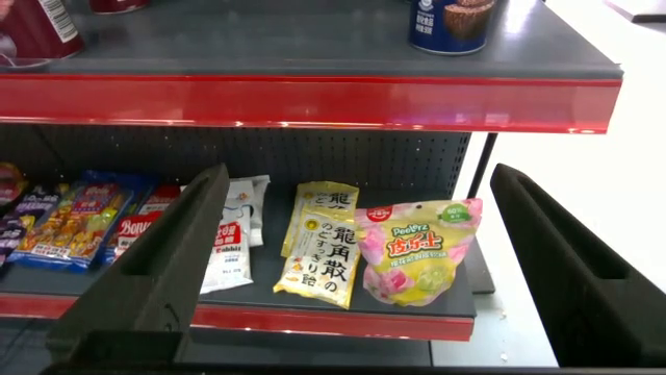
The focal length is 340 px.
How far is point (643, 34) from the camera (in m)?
2.170
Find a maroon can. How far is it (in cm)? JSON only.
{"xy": [40, 38], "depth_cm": 27.2}
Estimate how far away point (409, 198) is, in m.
0.744
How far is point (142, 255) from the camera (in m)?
0.083
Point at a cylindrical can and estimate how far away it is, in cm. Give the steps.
Location: (450, 21)
Endpoints: (410, 27), (487, 27)
Size in pixels = 487 − 410 = 77 px
Actual size ≈ 5.8 cm
Distance = focal length × actual size / size in pixels = 340 × 5.8 / 77 = 25.6 cm
